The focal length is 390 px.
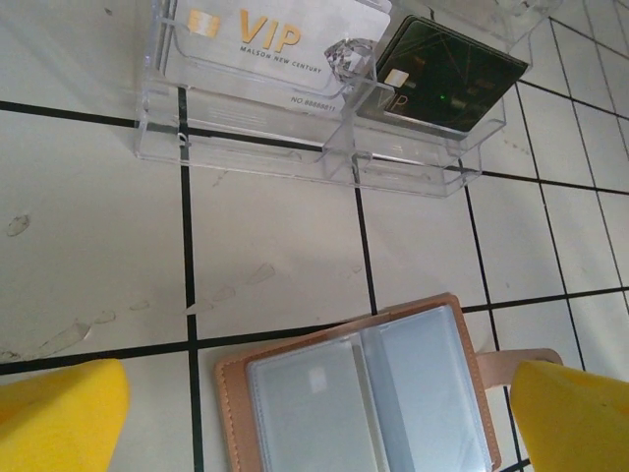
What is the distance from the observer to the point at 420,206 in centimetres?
25.4

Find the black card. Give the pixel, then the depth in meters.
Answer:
(447,74), 0.199 meters

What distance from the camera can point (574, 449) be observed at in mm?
73

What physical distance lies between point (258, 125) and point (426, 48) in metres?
0.091

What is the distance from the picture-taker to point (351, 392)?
188 millimetres

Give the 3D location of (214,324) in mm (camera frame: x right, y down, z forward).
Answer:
(-43, 38, 172)

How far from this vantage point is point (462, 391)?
223 millimetres

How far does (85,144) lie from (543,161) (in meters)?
0.354

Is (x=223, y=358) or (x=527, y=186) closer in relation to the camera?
(x=223, y=358)

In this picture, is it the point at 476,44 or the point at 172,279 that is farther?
the point at 476,44

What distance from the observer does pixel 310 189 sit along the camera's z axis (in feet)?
0.703

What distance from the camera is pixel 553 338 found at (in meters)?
0.293

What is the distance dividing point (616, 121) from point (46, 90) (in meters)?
0.555

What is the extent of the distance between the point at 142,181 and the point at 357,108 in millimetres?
110

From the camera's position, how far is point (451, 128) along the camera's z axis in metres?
0.229

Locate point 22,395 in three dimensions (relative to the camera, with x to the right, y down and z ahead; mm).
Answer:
(-55, 30, 73)

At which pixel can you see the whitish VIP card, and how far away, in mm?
(275,39), 160 mm

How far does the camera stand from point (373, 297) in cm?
21.9

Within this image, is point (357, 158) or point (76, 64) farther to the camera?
point (357, 158)
